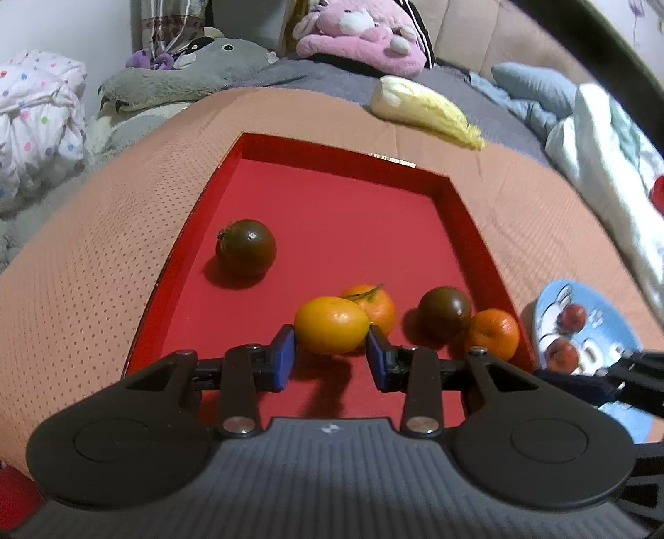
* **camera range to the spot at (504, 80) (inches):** 42.3
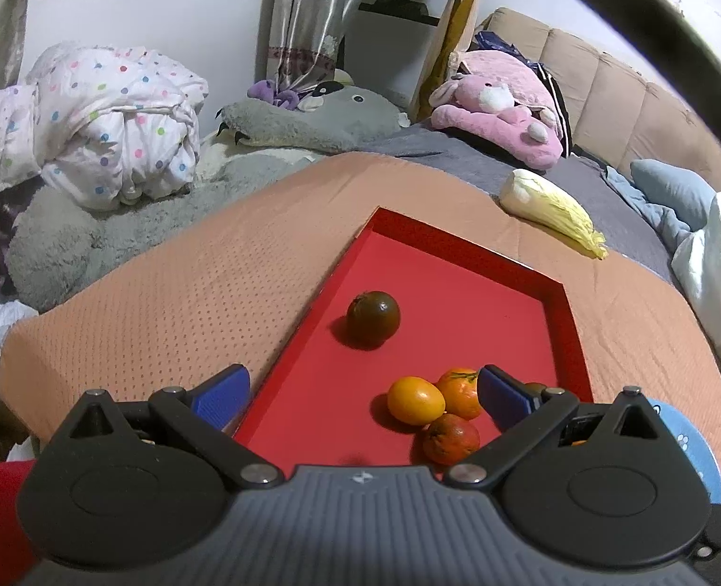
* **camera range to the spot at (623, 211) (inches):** 33.9
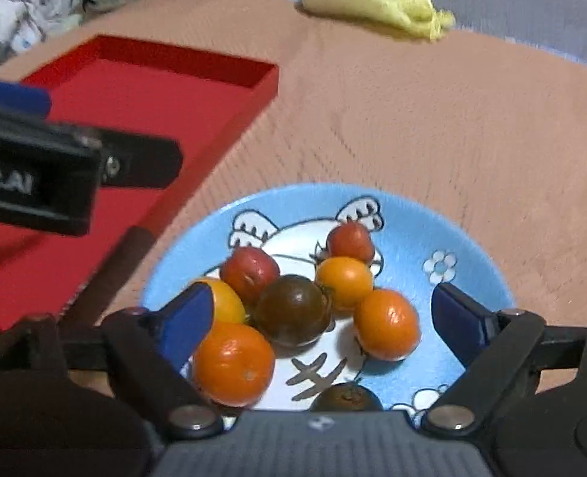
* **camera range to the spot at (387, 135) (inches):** 14.3
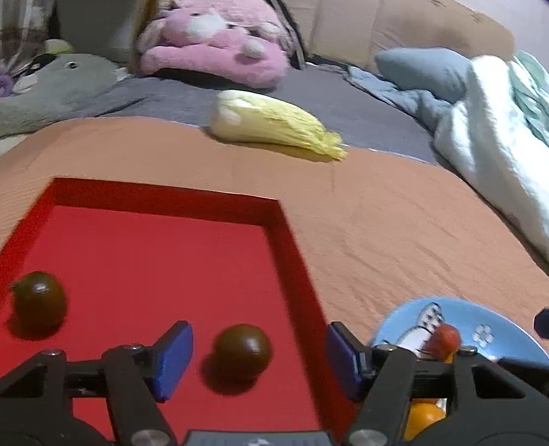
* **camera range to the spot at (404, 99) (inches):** 46.7
